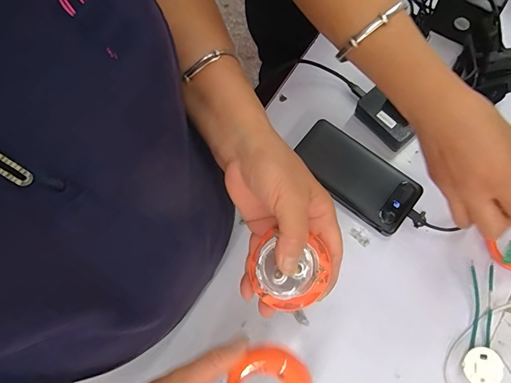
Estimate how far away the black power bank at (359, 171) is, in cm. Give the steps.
Opposite edges: (302, 139), (408, 214)
True size ≈ 16.2 cm
Size in the image = √((408 - 302)² + (214 - 139)²) = 130 px
Focal length ≈ 380 px
Depth = focal length · true size / size in the image = 380 · 16.2 / 130 = 47.4 cm
